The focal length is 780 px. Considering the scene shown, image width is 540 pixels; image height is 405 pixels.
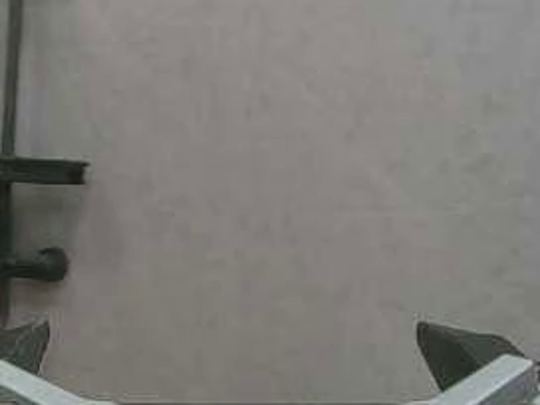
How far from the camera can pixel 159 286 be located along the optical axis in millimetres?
1313

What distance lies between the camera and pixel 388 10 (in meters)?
1.241

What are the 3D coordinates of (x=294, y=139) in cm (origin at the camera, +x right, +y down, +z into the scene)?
(3.9, -10.3, 127.1)

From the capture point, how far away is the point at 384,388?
1.268 metres

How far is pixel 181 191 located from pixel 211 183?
2.07 inches

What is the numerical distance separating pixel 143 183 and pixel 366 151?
1.222ft

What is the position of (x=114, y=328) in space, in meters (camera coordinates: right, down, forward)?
(-0.266, 0.215, 1.327)

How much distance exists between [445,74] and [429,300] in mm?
354

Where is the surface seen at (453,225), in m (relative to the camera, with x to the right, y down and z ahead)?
(0.283, 0.034, 1.242)

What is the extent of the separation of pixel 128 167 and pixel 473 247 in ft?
1.877

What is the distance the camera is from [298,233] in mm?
1276

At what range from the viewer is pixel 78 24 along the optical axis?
1316 millimetres

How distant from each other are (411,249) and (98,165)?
0.537 m

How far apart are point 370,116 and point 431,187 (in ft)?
0.482

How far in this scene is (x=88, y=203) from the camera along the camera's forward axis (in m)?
1.325

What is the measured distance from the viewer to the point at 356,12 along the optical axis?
4.091ft

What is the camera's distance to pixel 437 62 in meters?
1.233

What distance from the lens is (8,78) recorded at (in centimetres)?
127.1
